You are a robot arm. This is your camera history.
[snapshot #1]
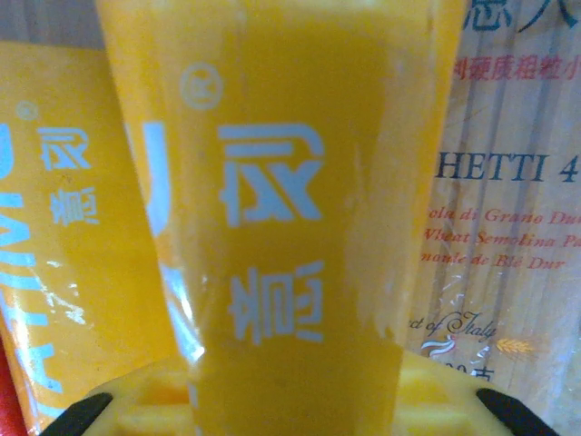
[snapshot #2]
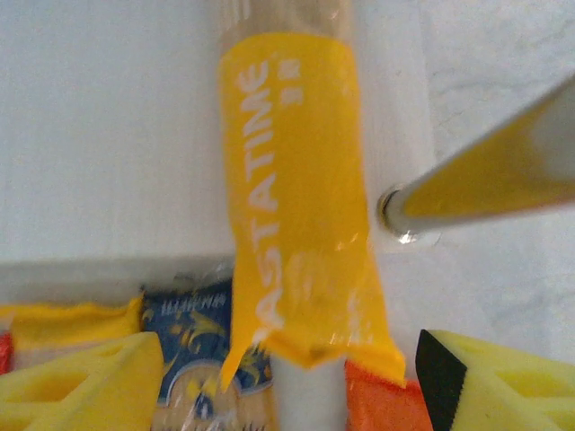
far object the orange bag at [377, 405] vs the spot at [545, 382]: The orange bag at [377, 405]
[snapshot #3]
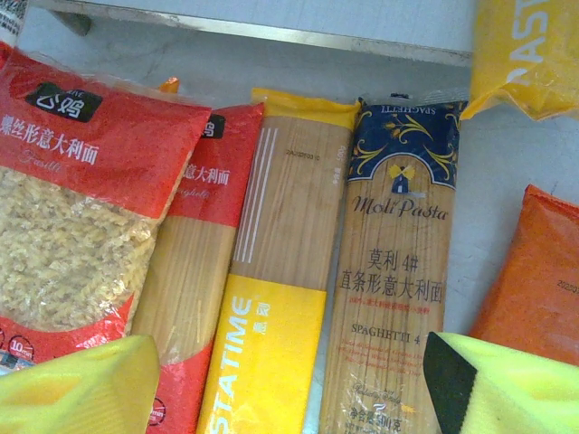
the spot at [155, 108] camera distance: 0.254 m
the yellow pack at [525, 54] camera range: 0.187 m
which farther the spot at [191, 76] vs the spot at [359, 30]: The spot at [191, 76]
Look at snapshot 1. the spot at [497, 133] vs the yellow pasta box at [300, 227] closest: The yellow pasta box at [300, 227]
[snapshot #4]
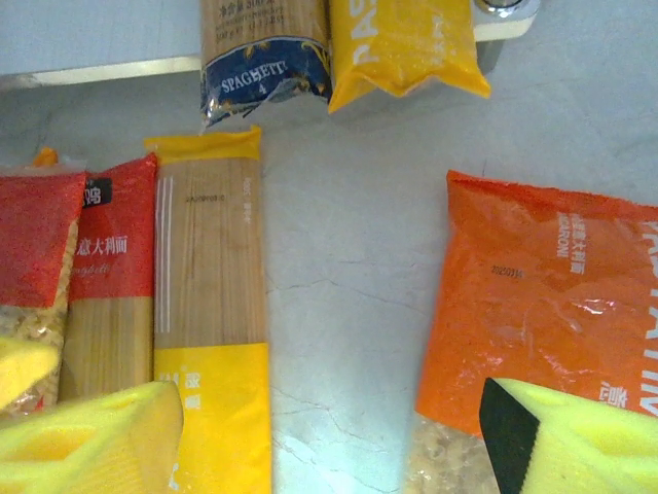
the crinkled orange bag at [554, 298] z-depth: 0.208 m
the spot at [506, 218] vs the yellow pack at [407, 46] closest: The yellow pack at [407, 46]
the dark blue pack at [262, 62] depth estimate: 0.212 m
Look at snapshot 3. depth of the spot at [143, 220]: 0.251 m
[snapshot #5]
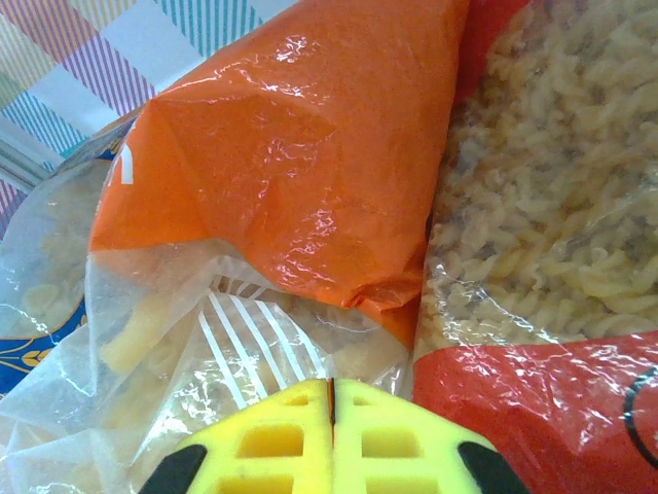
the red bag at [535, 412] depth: 0.083 m
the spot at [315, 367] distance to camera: 0.124 m
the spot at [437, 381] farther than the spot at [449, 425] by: 0.034 m
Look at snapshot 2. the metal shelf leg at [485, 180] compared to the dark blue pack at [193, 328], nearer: The metal shelf leg
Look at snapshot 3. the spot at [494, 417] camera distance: 0.064 m
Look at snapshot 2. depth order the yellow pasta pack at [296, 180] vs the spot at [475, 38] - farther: The spot at [475, 38]
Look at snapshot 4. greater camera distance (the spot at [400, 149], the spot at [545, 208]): The spot at [400, 149]
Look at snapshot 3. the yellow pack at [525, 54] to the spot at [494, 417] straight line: 0.196 m
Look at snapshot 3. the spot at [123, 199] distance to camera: 0.247 m
